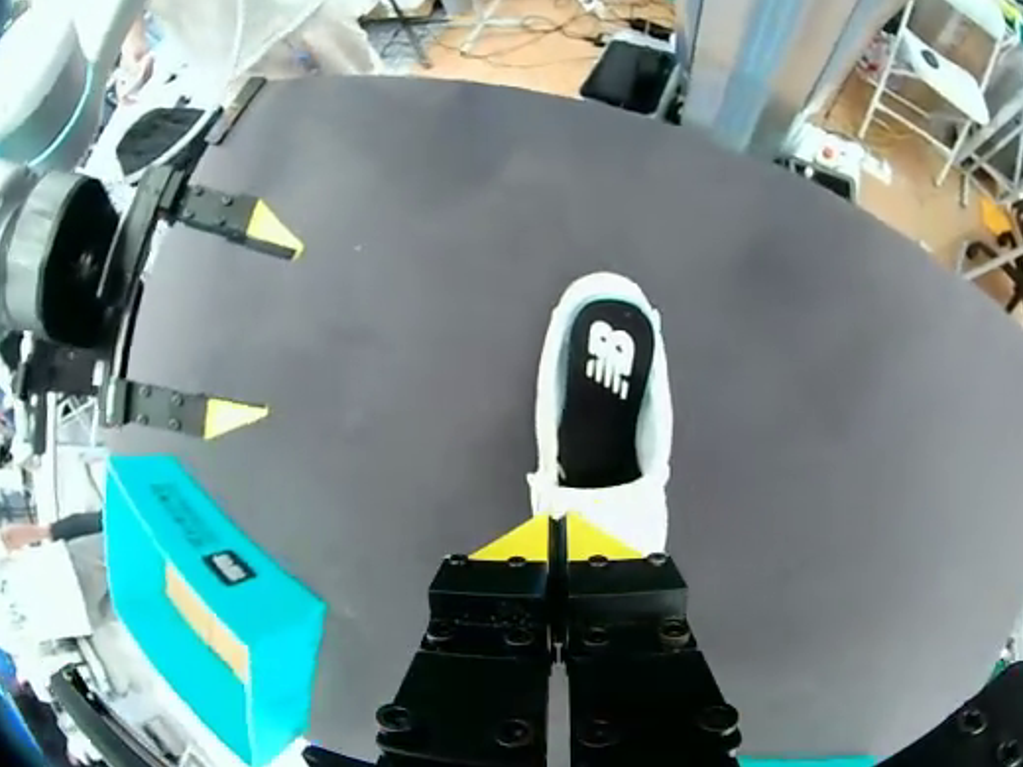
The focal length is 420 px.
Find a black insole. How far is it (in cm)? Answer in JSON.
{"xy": [612, 335], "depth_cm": 26.7}
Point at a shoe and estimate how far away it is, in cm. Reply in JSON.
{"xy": [604, 396], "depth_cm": 29.7}
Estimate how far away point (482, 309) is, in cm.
39.2
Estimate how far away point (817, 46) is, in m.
0.416
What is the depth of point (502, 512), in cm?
36.1
